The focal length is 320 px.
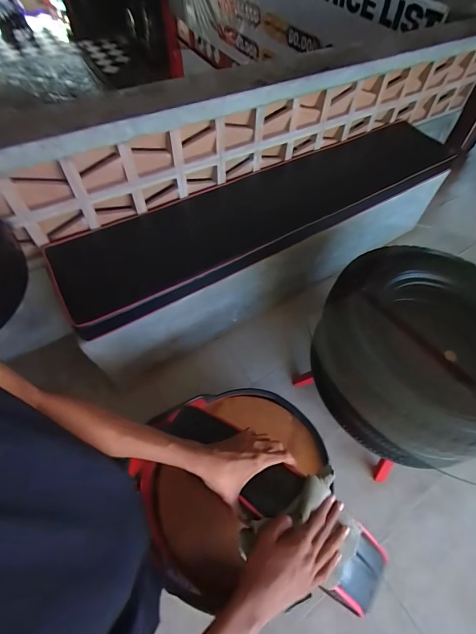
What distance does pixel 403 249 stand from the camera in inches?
48.59

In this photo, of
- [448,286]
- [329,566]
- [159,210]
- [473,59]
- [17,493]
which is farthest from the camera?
[473,59]

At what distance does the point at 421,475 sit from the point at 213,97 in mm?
1703

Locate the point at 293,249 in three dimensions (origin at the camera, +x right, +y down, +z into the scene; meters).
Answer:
(0.270, -0.327, 1.523)

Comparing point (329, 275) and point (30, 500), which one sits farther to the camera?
point (329, 275)

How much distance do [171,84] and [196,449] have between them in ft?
3.959

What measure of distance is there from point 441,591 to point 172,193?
187.9cm

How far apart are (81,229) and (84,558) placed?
4.067 ft

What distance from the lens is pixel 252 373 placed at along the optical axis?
163.8 cm

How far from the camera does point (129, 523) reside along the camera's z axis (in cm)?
42.4

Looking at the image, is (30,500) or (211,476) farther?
(211,476)

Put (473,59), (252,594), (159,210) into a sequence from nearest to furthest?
(252,594)
(159,210)
(473,59)

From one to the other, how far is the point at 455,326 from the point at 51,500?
1.345 m

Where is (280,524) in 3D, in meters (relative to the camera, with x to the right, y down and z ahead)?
(0.066, 0.309, 0.496)

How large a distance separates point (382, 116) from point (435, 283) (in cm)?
118.2

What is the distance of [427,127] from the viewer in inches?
80.16

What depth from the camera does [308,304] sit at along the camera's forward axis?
180.4cm

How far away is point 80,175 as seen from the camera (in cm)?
113.4

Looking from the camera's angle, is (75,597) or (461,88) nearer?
(75,597)

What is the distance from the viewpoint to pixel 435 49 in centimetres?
151.4

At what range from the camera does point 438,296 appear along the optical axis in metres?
1.210

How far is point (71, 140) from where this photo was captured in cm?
98.0

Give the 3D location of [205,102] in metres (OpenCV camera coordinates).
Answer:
(-0.112, -0.761, 1.125)
